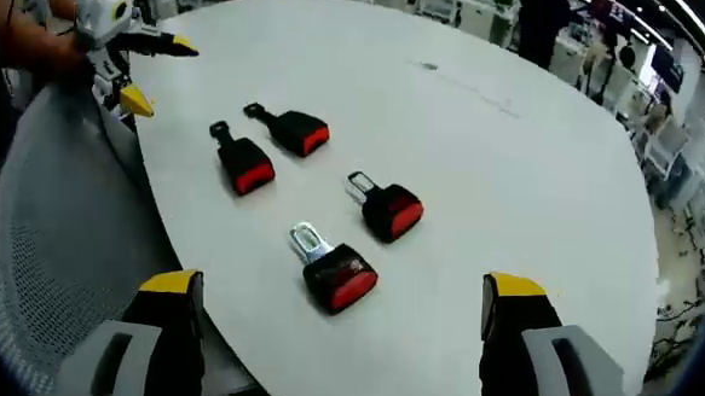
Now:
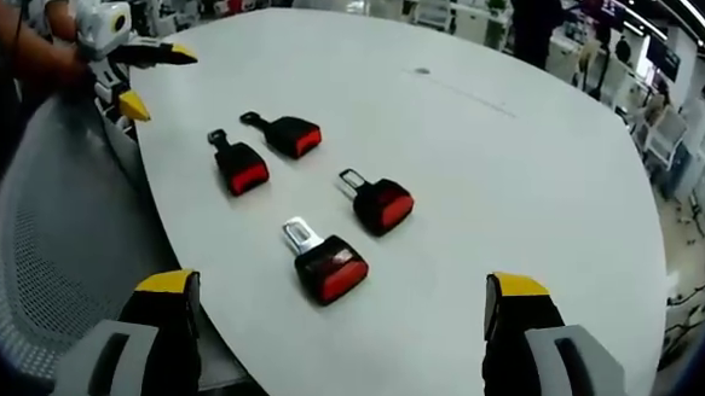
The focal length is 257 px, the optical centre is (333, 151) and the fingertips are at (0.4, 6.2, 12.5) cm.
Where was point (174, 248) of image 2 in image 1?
[175, 249]
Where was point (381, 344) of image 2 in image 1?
[388, 352]
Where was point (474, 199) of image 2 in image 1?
[480, 204]
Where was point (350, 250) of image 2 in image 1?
[360, 260]
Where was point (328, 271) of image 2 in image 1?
[338, 282]
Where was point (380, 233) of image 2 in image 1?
[389, 240]
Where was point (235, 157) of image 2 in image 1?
[239, 153]
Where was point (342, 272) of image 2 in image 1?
[352, 282]
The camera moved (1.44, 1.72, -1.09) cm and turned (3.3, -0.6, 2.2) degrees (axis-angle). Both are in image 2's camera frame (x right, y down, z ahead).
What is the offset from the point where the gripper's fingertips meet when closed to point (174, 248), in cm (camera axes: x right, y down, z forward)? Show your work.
Same point in image 1: (175, 249)
Lens distortion: large, but it has little effect on this depth
Without the rotation = (175, 249) rotated by (-3.3, 0.6, -2.2) degrees = (179, 272)
Disparity in y = 272 - 248 = 24 px
Pixels from centre = 272 - 151 = 121 px
Depth = (focal length · move down - pixels from centre · move ahead) / disparity = (257 · 1.72 - 121 · (-1.09)) / 24 = (442.04 - (-131.89)) / 24 = 573.93 / 24 = 23.9 cm
Right of the camera ≈ -18.2 cm
Down from the camera ≈ 11.2 cm
From the fingertips = (right, down, depth) - fingertips = (-18.2, 11.2, 23.9) - (0.4, 6.2, 12.5) = (-18.6, 5.0, 11.4) cm
Would closing now pinch that exact spot? no
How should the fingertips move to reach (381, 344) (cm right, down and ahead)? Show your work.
Same point in image 1: (388, 352)
Lens distortion: too large to triangulate
Depth by eye ≈ 16.6 cm
Right of the camera ≈ 4.0 cm
Down from the camera ≈ 16.1 cm
From the fingertips = (right, down, depth) - fingertips = (4.0, 16.1, 16.6) - (0.4, 6.2, 12.5) = (3.6, 9.9, 4.1) cm
Would closing now pinch that exact spot? no
